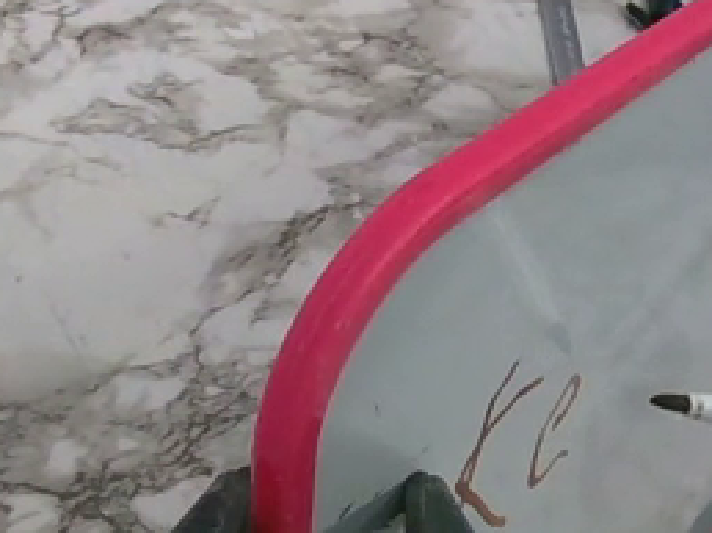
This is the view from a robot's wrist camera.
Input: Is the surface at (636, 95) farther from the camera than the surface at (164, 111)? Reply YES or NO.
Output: NO.
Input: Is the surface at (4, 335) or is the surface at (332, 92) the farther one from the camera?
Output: The surface at (332, 92).
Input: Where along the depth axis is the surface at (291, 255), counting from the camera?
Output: 0.466 m.
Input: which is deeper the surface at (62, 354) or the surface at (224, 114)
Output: The surface at (224, 114).
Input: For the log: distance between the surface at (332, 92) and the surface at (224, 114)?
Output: 0.060 m.
